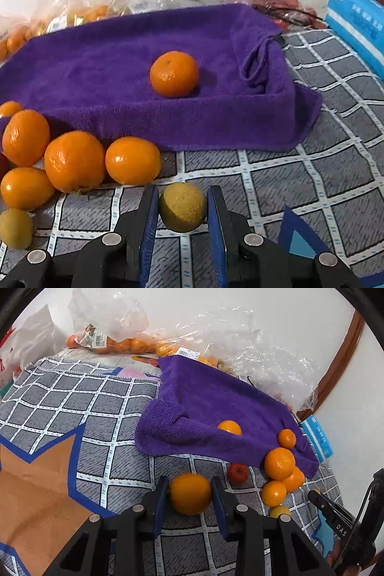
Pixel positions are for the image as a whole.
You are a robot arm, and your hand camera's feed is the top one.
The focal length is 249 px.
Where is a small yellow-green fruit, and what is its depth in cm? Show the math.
Position in the image: (182, 206)
Endpoints: (183, 181), (183, 233)
Size in the image = 233 − 181 = 52 px
Real size ≈ 2.4 cm
Distance = focal length × real size / size in the image = 249 × 2.4 / 52 = 11.5 cm
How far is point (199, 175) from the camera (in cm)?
15.6
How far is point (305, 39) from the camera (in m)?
0.26
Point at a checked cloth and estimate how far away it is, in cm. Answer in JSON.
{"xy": [379, 162], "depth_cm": 13.2}
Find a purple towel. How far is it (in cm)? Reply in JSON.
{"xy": [113, 72], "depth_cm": 25.9}
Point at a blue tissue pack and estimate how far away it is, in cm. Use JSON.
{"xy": [383, 38], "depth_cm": 17.9}
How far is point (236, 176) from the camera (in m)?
0.15
